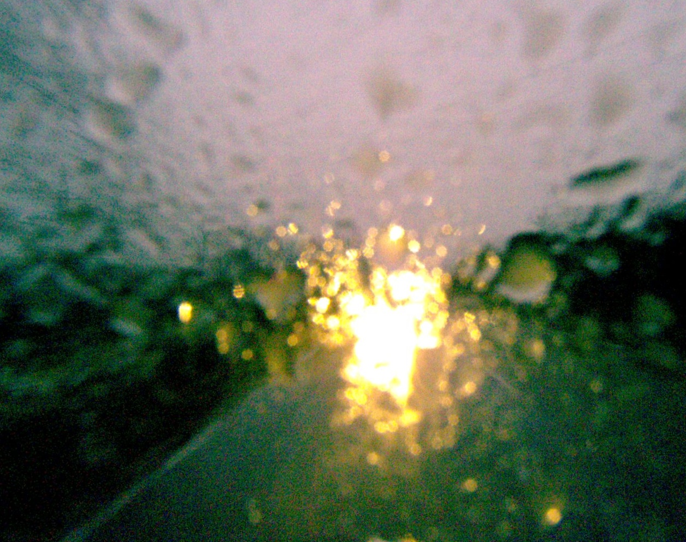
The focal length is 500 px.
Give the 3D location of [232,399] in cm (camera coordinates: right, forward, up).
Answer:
(-177, 832, -214)

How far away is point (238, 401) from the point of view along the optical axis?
8071 millimetres

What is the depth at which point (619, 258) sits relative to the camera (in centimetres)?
2268

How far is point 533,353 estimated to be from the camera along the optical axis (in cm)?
1195

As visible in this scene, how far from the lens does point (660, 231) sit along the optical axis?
18886 mm

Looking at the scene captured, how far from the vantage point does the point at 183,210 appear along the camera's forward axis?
53.6 ft

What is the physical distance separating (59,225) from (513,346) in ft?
43.1

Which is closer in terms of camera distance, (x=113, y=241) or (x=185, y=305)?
(x=113, y=241)

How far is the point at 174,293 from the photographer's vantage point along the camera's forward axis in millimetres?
18404

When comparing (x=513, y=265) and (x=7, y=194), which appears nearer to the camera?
(x=7, y=194)

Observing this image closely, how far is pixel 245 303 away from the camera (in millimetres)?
23807

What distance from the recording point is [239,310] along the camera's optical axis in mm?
24919

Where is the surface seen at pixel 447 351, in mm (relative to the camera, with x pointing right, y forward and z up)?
(2779, 12707, -2126)

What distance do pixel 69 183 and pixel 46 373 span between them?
1396cm

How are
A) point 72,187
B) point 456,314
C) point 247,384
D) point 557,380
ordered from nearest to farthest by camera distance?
1. point 557,380
2. point 247,384
3. point 72,187
4. point 456,314

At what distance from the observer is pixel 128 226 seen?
50.1ft

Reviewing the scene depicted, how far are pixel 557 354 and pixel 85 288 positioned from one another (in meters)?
12.6

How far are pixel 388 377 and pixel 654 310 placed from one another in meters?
13.4

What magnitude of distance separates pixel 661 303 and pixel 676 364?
9.13 metres

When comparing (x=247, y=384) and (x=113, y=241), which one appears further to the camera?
(x=113, y=241)

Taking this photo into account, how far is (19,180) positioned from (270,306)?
1443 centimetres

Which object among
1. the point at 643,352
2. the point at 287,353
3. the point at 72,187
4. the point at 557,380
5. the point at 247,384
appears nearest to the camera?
the point at 557,380

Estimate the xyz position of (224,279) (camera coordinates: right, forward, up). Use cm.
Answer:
(-553, 2458, -47)
